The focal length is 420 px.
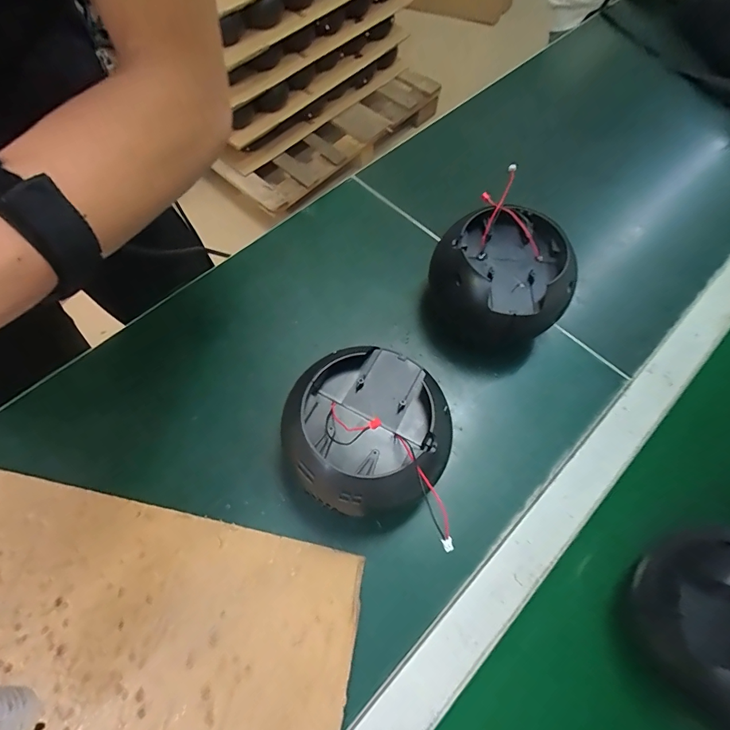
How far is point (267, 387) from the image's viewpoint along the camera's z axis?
0.416 m

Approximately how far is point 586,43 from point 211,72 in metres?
0.810

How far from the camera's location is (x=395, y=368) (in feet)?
1.098

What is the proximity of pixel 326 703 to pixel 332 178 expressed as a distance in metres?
1.426

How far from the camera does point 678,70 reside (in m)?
0.677

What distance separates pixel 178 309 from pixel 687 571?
480mm

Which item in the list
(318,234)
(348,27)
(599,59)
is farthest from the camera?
(348,27)

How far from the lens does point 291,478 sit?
36.5 cm

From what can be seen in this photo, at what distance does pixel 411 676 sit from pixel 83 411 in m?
0.355

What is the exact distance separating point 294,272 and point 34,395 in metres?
0.274

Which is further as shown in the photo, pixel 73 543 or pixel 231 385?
pixel 231 385

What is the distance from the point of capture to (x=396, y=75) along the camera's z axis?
1672 millimetres

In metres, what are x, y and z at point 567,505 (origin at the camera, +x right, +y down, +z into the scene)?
(0.177, 0.123, 0.362)

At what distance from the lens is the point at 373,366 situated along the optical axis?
33.4cm

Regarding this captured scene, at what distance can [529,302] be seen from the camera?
36.3 cm

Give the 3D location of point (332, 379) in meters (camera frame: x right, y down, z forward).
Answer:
(-0.026, 0.012, 0.328)

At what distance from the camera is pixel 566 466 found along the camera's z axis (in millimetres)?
378

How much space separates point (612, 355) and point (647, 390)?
0.151ft

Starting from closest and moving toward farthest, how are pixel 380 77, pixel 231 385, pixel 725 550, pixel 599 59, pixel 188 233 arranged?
pixel 725 550 < pixel 231 385 < pixel 188 233 < pixel 599 59 < pixel 380 77

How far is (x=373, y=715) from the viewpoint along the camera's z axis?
296 millimetres

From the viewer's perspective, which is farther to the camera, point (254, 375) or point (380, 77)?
point (380, 77)

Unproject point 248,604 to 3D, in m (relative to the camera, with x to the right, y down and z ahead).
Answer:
(-0.090, 0.185, 0.317)
